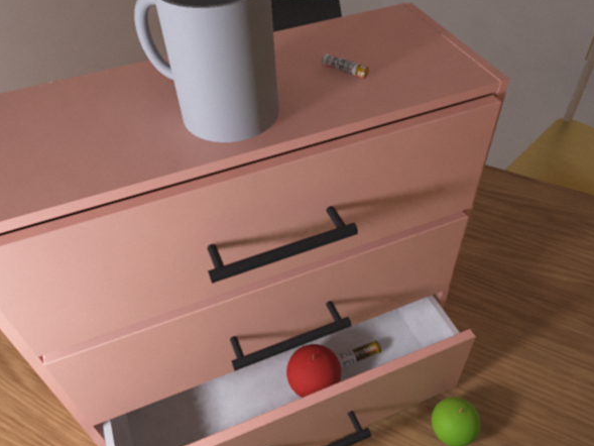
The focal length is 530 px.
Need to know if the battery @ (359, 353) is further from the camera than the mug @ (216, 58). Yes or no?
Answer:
yes
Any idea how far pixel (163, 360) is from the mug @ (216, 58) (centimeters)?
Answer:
30.7 cm
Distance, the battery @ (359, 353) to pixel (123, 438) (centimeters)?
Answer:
32.3 cm
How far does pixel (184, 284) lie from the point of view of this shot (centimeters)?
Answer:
45.9 cm
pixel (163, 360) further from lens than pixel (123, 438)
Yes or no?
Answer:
no
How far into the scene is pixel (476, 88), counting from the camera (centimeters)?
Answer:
45.3 cm
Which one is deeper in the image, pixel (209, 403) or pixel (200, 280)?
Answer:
pixel (209, 403)
